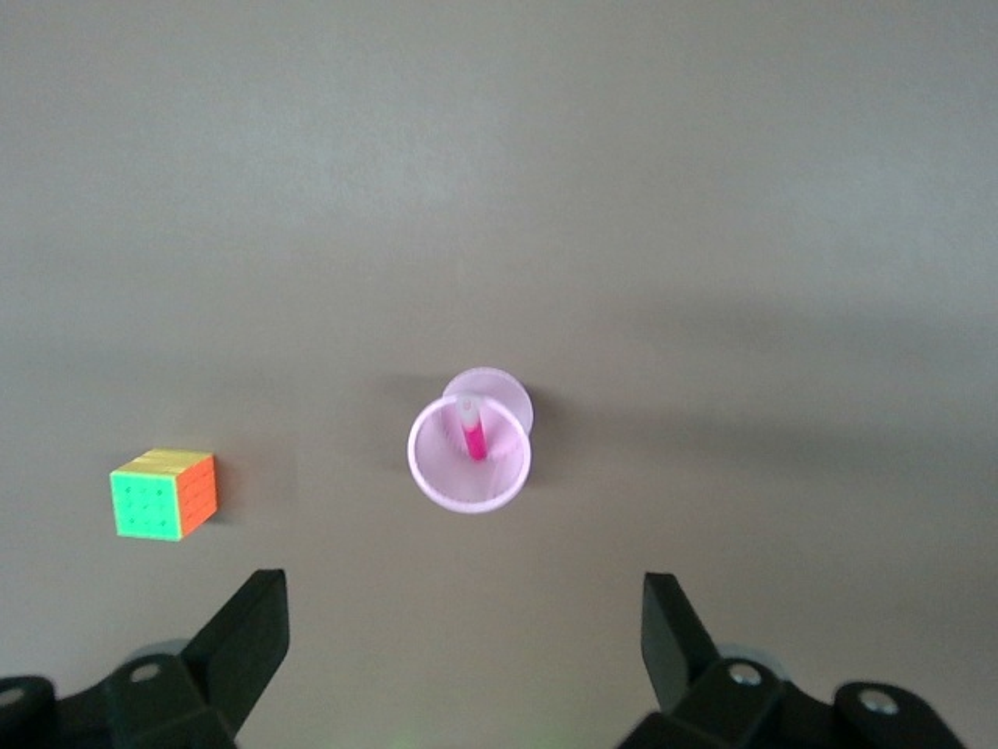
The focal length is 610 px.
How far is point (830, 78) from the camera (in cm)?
44.4
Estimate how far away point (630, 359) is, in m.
0.51
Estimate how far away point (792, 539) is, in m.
0.53
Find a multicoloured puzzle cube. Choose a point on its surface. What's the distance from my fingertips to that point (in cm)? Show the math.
Where the fingertips would meet: at (465, 609), depth: about 16.4 cm
Multicoloured puzzle cube: at (164, 495), depth: about 51.5 cm
Ahead = object depth - fingertip depth = 51.5 - 16.4 = 35.1 cm
Right of the fingertips: about -28.0 cm
Down from the fingertips: about 3.6 cm
Straight-line distance = sqrt(ahead^2 + right^2 + down^2) = sqrt(35.1^2 + (-28.0)^2 + 3.6^2) = 45.0 cm
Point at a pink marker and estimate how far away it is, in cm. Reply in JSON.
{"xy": [470, 414], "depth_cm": 43.2}
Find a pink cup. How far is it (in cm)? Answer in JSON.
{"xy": [462, 484], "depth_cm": 48.2}
